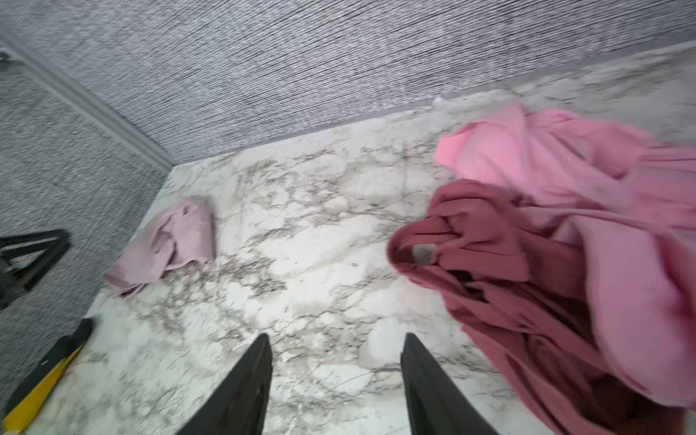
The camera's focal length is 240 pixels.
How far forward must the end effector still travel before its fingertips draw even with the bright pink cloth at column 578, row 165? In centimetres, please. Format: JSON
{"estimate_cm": 13.1}

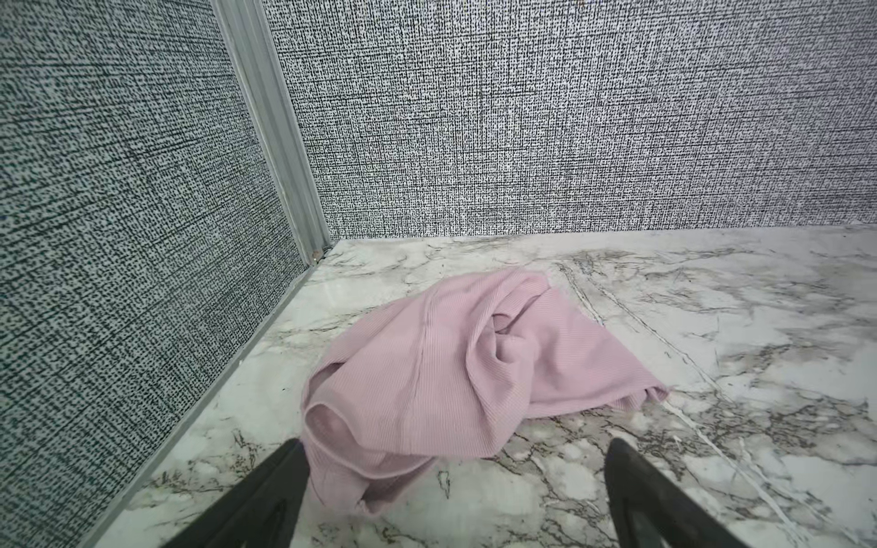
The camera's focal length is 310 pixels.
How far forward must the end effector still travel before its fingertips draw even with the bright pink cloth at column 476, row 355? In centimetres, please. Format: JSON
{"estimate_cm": 11.4}

